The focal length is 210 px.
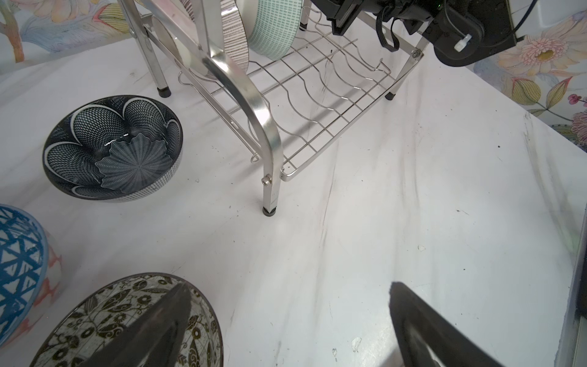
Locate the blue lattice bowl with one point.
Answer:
(15, 264)

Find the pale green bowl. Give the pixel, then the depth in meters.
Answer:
(273,28), 0.220 meters

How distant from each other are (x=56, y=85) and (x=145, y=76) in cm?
10.8

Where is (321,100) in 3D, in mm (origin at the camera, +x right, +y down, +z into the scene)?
(53, -125, 355)

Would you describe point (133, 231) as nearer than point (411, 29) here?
Yes

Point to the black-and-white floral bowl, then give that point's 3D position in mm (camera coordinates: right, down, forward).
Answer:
(105, 317), at (-146, 103, 162)

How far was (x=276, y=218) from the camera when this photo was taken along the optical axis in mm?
253

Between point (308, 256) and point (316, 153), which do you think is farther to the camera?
point (316, 153)

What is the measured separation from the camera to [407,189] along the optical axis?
0.304 metres

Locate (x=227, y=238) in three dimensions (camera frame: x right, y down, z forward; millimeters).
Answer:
(-71, 64, 234)

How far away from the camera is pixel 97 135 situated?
22.5 centimetres

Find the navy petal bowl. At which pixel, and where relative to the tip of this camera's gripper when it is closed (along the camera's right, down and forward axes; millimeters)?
(111,149), offset (-205, -82, 142)

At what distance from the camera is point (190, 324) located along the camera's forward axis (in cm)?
18.3

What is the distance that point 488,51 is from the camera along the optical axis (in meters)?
0.219

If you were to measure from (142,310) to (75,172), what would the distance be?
140 millimetres

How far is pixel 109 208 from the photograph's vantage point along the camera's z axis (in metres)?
0.229

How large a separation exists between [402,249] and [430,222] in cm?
6.2

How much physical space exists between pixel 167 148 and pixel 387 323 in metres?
0.310

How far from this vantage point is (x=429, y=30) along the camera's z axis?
23.4 cm

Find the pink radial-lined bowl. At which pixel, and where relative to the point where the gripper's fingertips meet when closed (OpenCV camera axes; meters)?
[234,34], offset (-0.053, -0.181, 0.106)

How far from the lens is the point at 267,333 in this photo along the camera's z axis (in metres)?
0.202

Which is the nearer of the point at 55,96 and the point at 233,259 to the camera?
the point at 233,259
